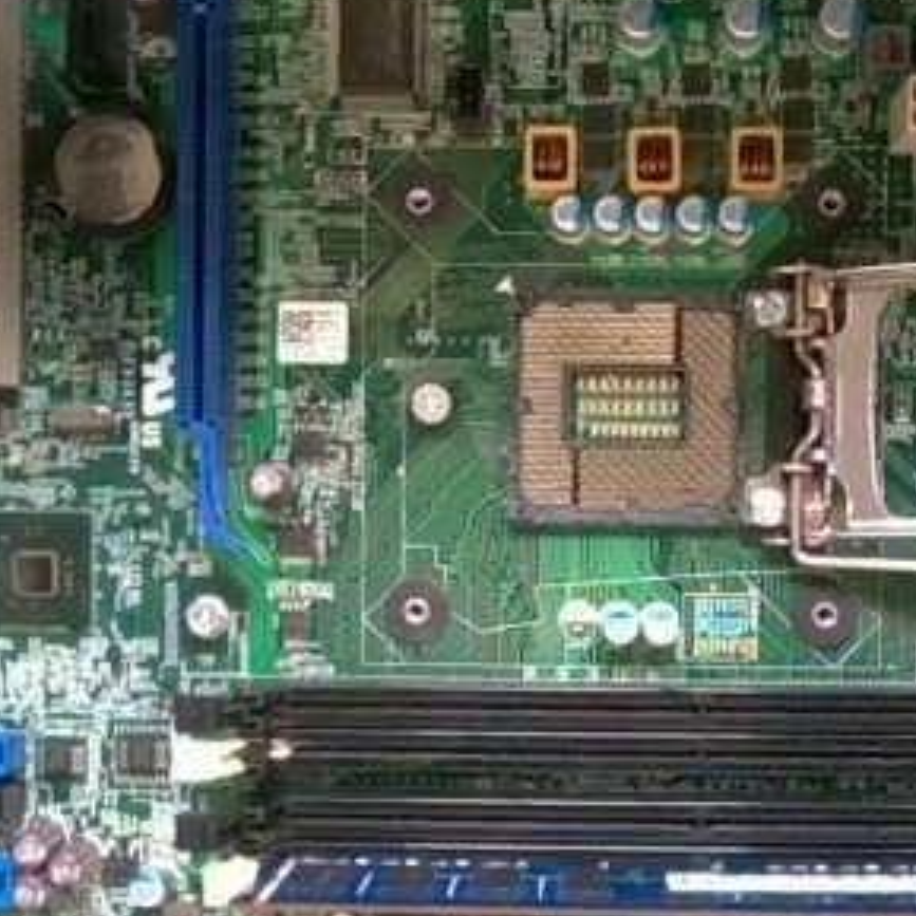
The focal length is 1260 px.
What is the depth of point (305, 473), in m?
0.233
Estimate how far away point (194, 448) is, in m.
0.233
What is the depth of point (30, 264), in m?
0.233
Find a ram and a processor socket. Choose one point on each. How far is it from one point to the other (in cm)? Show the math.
Ram: at (470, 882), depth ≈ 21.8 cm
Processor socket: at (619, 400), depth ≈ 23.0 cm
Gap in the image plane ≈ 8.9 cm
Depth gap = 23.0 - 21.8 = 1.2 cm
Total distance = √(gap in the image plane² + depth gap²) = √(8.9² + 1.2²) = 9.0 cm
